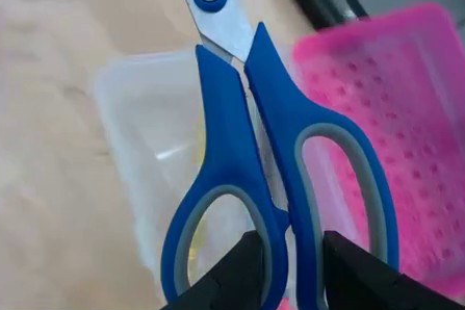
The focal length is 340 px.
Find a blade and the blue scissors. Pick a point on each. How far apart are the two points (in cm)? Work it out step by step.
Blade: at (225, 28), depth ≈ 10.2 cm
Blue scissors: at (299, 121), depth ≈ 10.1 cm
Gap in the image plane ≈ 3.6 cm
Depth gap = 10.2 − 10.1 = 0.1 cm
Straight-line distance = √(gap in the image plane² + depth gap²) = √(3.6² + 0.1²) = 3.6 cm
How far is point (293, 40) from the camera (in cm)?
28.6
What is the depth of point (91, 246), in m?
0.200
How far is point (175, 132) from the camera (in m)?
0.230
